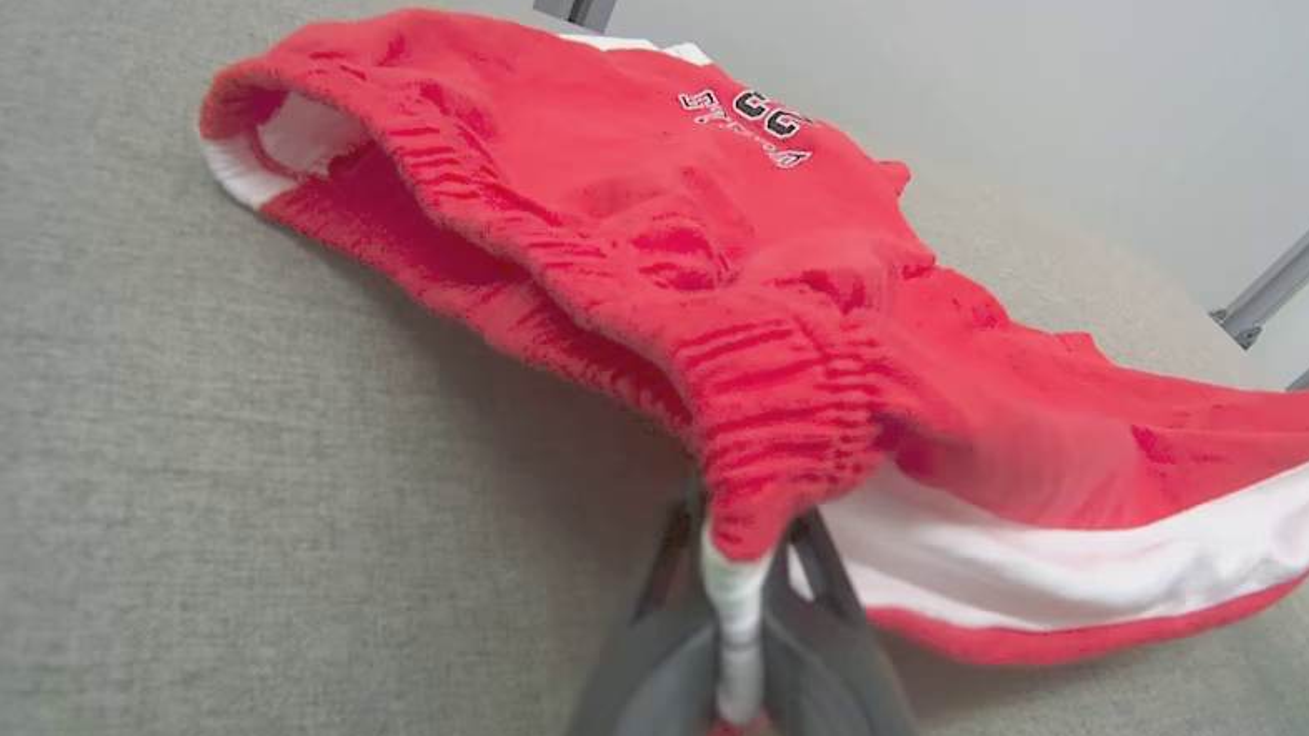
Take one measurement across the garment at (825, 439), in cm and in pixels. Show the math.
Physical size ≈ 27.3 cm
Edges: (201, 135), (1208, 626)
Size in pixels = √((1208 - 201)² + (626 - 135)²) = 1120 px
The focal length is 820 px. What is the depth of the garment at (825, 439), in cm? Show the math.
Depth = focal length · physical size / size in pixels = 820 · 27.3 / 1120 = 20.0 cm
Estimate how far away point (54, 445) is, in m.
0.13
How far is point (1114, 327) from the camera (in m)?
0.42
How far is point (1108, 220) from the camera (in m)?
0.99
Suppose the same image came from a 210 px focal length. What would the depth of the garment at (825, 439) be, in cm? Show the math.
Depth = focal length · physical size / size in pixels = 210 · 27.3 / 1120 = 5.1 cm
